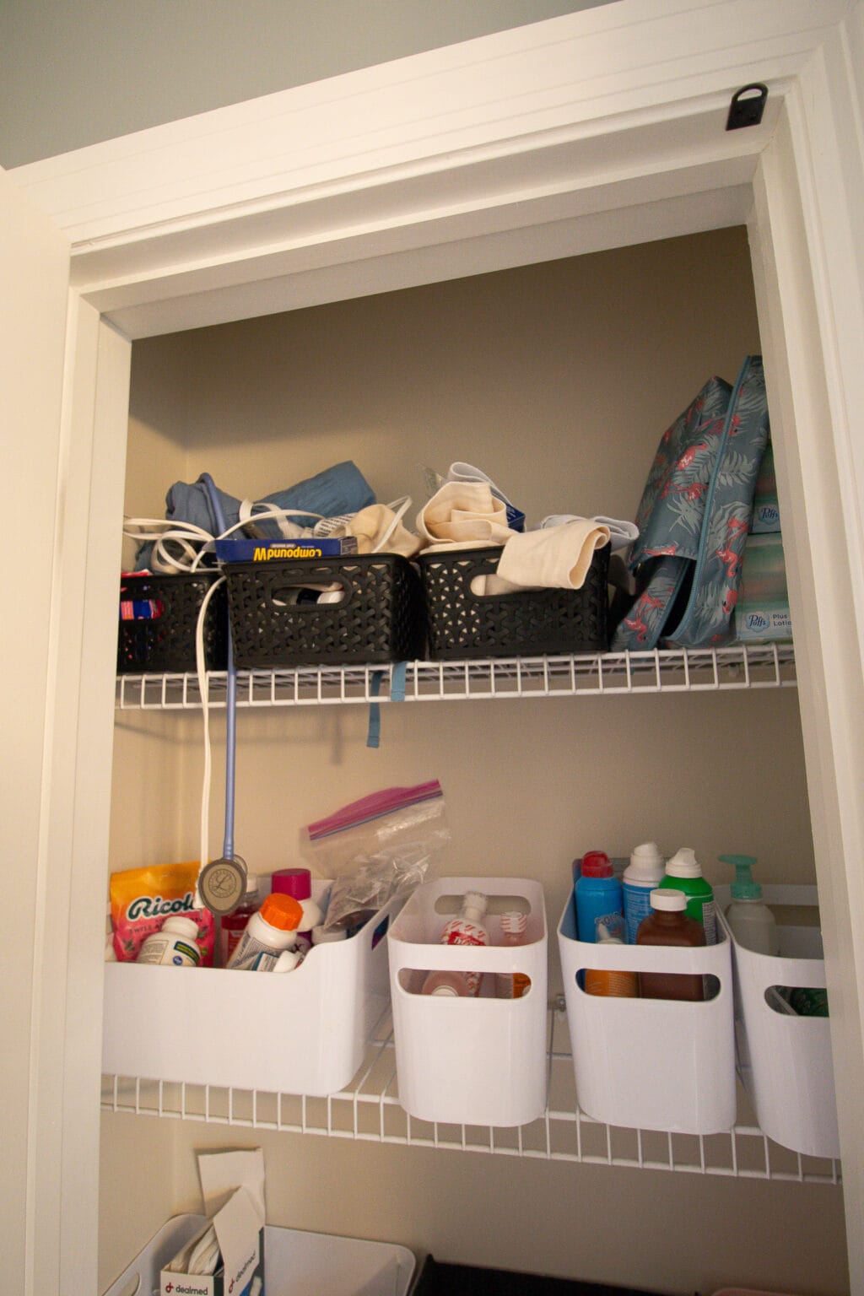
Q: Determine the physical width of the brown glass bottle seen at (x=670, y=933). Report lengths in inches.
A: About 2.8 in
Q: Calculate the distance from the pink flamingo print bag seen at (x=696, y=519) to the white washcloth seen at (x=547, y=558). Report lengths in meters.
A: About 0.170 m
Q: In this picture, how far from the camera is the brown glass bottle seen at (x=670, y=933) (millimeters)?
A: About 887 mm
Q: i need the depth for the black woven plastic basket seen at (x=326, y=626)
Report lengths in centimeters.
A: About 100.8 cm
